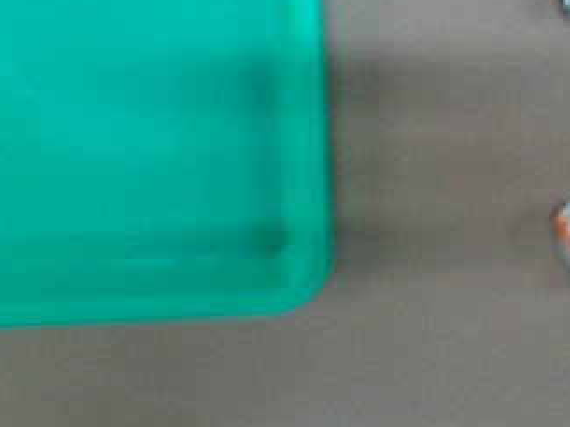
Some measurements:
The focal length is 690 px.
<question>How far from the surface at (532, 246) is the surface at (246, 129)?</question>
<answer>roughly 19.4 centimetres</answer>
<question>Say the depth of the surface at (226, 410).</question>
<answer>roughly 48.2 centimetres</answer>
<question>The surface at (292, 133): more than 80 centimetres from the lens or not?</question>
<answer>no</answer>
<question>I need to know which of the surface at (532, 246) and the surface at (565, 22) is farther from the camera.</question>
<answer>the surface at (532, 246)</answer>
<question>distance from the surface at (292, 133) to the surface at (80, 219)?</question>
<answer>roughly 14.3 centimetres</answer>
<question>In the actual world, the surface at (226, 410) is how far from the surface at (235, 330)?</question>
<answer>roughly 6.6 centimetres</answer>
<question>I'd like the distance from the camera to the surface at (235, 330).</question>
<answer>roughly 45.5 centimetres</answer>
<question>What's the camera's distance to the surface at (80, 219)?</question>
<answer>roughly 42.6 centimetres</answer>
